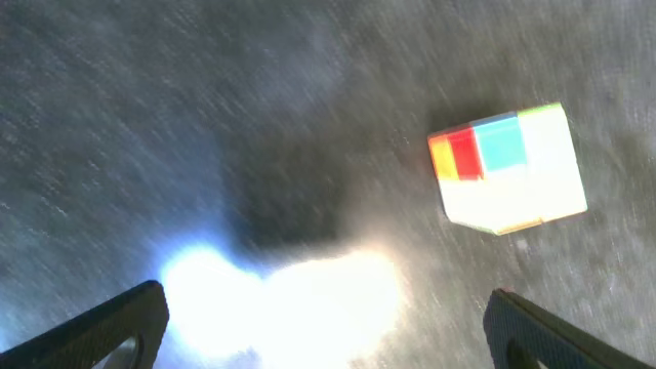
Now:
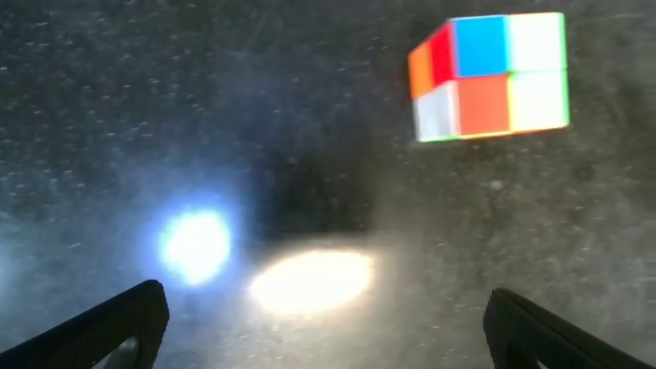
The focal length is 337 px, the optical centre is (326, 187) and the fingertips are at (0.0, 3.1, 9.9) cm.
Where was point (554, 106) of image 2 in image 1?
[572, 194]
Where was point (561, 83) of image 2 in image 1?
[576, 176]
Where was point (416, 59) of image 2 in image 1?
[440, 151]
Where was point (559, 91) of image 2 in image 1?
[575, 182]
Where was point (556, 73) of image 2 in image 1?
[570, 167]
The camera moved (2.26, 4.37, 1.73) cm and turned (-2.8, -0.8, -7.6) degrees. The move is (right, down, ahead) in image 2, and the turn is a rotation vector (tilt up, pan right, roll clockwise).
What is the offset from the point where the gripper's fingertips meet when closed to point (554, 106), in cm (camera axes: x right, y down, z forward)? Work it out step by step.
In image 1: (572, 194)
Lens distortion: small
Corrected for the turn = (572, 194) rotated by (2.8, 0.8, 7.6) degrees = (577, 211)
Parallax in y = 211 - 106 = 105 px
Pixels from centre = 211 - 187 = 24 px
Depth = (focal length × move down - pixels from centre × move ahead) / parallax = (337 × 4.37 - 24 × 1.73) / 105 = (1472.69 - 41.52) / 105 = 1431.17 / 105 = 13.6 cm
Right of the camera = (x - centre x) × depth / focal length = (554 - 326) × 13.6 / 337 = 9.2 cm
Down from the camera = (y - centre y) × depth / focal length = (106 - 187) × 13.6 / 337 = -3.3 cm
Offset = (right, down, depth) - fingertips = (9.2, -3.3, 13.6) - (0.0, 3.1, 9.9) = (9.2, -6.4, 3.7) cm
If I closed now, would that point be between the fingertips? no
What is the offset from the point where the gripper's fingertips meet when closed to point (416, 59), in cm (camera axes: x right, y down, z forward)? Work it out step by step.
In image 1: (440, 151)
Lens distortion: small
Corrected for the turn = (440, 151) rotated by (2.8, 0.8, 7.6) degrees = (451, 150)
Parallax in y = 150 - 59 = 91 px
Pixels from centre = 150 - 187 = -37 px
Depth = (focal length × move down - pixels from centre × move ahead) / parallax = (337 × 4.37 - (-37) × 1.73) / 91 = (1472.69 - (-64.01)) / 91 = 1536.7 / 91 = 16.9 cm
Right of the camera = (x - centre x) × depth / focal length = (416 - 326) × 16.9 / 337 = 4.5 cm
Down from the camera = (y - centre y) × depth / focal length = (59 - 187) × 16.9 / 337 = -6.4 cm
Offset = (right, down, depth) - fingertips = (4.5, -6.4, 16.9) - (0.0, 3.1, 9.9) = (4.5, -9.5, 7.0) cm
If I closed now, would that point be between the fingertips? no
